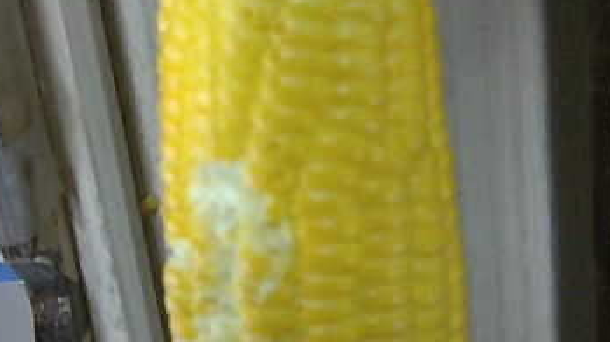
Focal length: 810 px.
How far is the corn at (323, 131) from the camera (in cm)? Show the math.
Physical span ≈ 4.2 cm
Endpoints: (161, 137), (444, 127)
Span in pixels = sqrt((444 - 161)^2 + (137 - 127)^2) = 283 px
Distance = focal length * physical span / span in pixels = 810 * 4.2 / 283 = 12.0 cm
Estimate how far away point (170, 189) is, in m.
0.12
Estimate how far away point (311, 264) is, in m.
0.11
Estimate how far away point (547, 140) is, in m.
0.23
